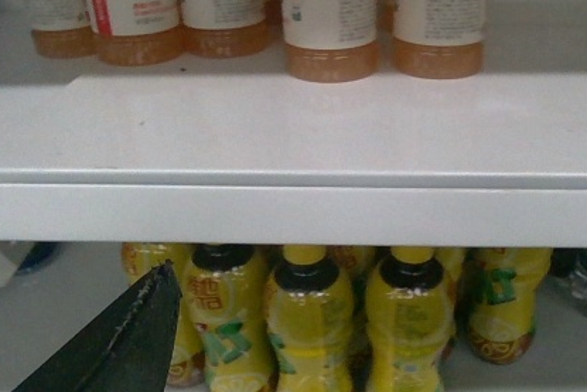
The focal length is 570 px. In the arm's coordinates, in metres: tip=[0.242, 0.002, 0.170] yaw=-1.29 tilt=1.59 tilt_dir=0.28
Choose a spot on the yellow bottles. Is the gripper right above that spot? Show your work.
Yellow bottles: pixel (311, 353)
Spot straight below the gripper: below the image
Offset right in the image ≈ -0.045 m
Offset up in the image ≈ 0.215 m
Image right, in the arm's axes = (cos(yaw), sin(yaw)) = (cos(-1.29), sin(-1.29)) = (0.277, -0.961)
Image up, in the arm's axes = (-sin(yaw), cos(yaw)) = (0.961, 0.277)
Move = offset right × image right + offset up × image up = -0.045 × (0.277, -0.961) + 0.215 × (0.961, 0.277) = (0.194, 0.103) m
Target = tip + move = (0.242, 0.002) + (0.194, 0.103) = (0.436, 0.105) m
Length of the move = √(0.194² + 0.103²) = 0.220 m
Lined up (within 0.02 m)? 0.220 ≥ 0.02, so no
